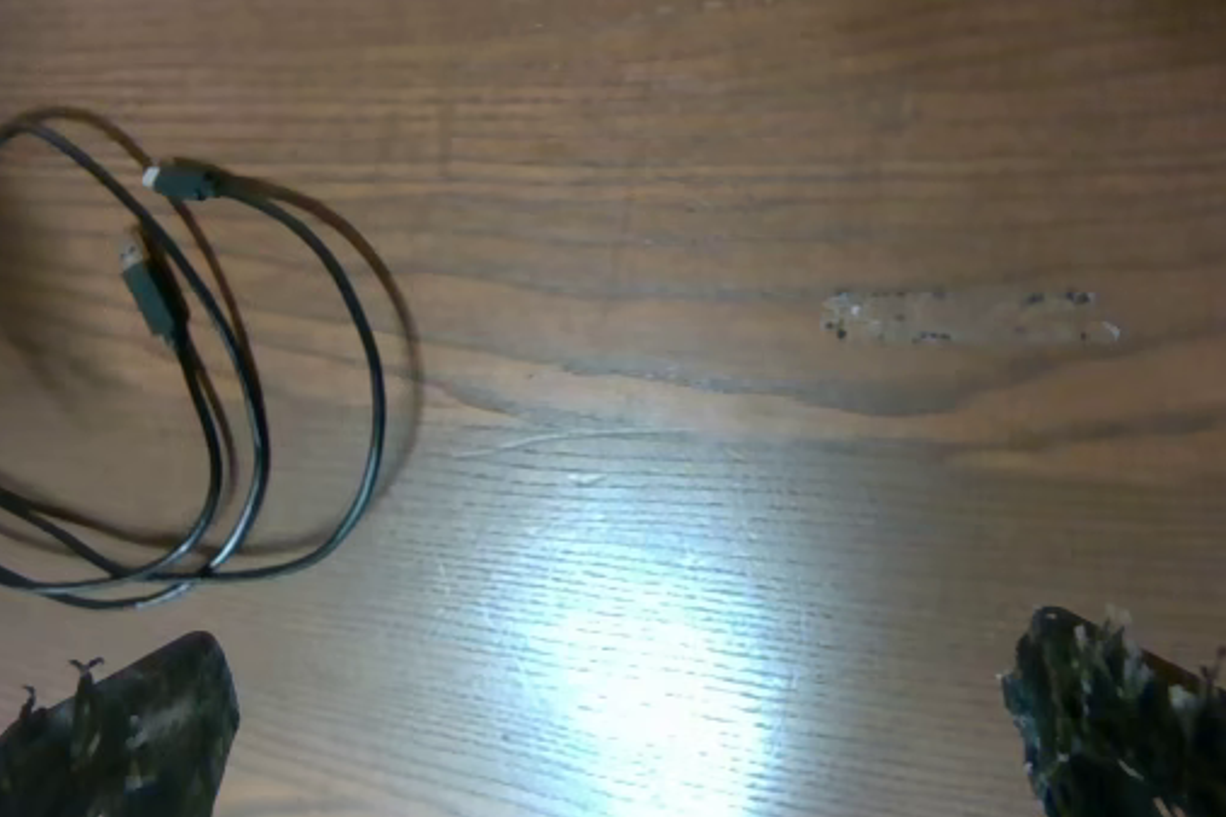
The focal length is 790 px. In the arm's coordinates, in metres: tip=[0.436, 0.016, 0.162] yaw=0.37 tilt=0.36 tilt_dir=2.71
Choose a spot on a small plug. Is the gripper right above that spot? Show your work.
Small plug: at (148, 274)
Going straight down, the gripper lands at: (736, 434)
Offset right in the image ≈ -0.227 m
Offset up in the image ≈ 0.051 m
Image right, in the arm's axes = (cos(yaw), sin(yaw)) = (cos(0.37), sin(0.37)) = (0.932, 0.362)
Image up, in the arm's axes = (-sin(yaw), cos(yaw)) = (-0.362, 0.932)
Move = offset right * image right + offset up * image up = -0.227 * (0.932, 0.362) + 0.051 * (-0.362, 0.932) = (-0.230, -0.035) m
Goal = tip + move = (0.436, 0.016) + (-0.230, -0.035) = (0.206, -0.019) m
Distance to move = sqrt((-0.230)^2 + (-0.035)^2) = 0.233 m
Lined up (within 0.02 m)? 0.233 >= 0.02, so no
